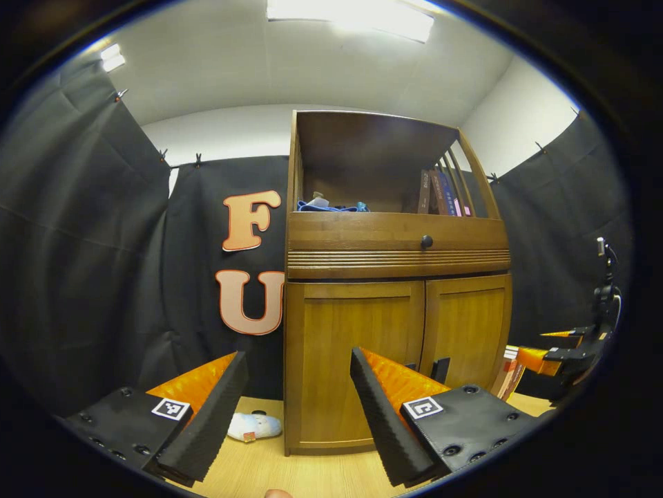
1. Note to self: check how much farther the spot at pixel (308, 122) is from the camera than the spot at pixel (466, 273). (in centimeters)
22.7
2. Note to self: check how much farther the spot at pixel (210, 194) is from the camera than the spot at pixel (293, 278). (in centimeters)
56.5
3. Note to self: check how much farther the spot at pixel (446, 203) is from the camera than the spot at pixel (449, 348). (in centimeters)
29.5
4. Please tell me the depth of the spot at pixel (438, 289) as seen from the camera. (in centimeters)
41.9
5. how far is the spot at pixel (210, 194) from the spot at pixel (446, 203) in real life
(in centimeters)
106.8
